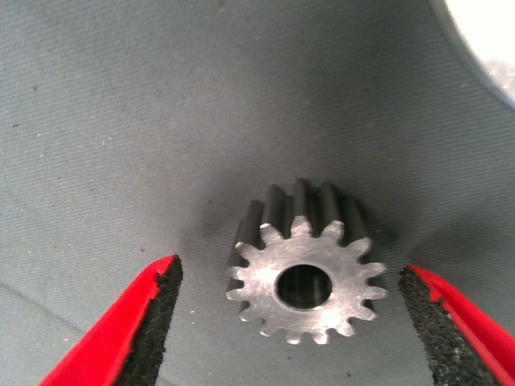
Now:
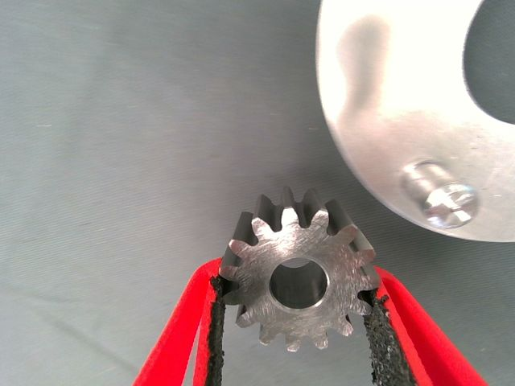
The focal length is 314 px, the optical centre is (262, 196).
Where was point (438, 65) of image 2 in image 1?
out of view
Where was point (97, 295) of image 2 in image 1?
[43, 244]
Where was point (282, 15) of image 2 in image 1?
out of view
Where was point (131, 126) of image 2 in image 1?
out of view
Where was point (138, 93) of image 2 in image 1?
out of view
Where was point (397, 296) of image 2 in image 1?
on the gripper
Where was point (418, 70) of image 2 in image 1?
out of view
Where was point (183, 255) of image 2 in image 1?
[166, 184]
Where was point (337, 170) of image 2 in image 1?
[417, 41]
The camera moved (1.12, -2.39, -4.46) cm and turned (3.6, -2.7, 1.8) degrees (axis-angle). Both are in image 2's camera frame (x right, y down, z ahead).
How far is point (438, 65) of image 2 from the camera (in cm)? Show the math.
In image 1: out of view, so can't triangulate
Estimated depth ≈ 9.7 cm
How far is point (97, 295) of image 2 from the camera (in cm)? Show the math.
In image 1: (43, 244)
Lens distortion: small
Corrected for the turn = (43, 244) rotated by (-3.6, 2.7, -1.8) degrees = (64, 269)
Parallax in x = 64 − 97 = -33 px
Pixels from centre = 64 − 262 = -198 px
Depth = (focal length × move right − pixels from centre × move ahead) ÷ parallax = (314 × 1.12 − (-198) × (-4.46)) ÷ (-33) = (351.68 − 883.08) ÷ (-33) = -531.4 ÷ (-33) = 16.1 cm
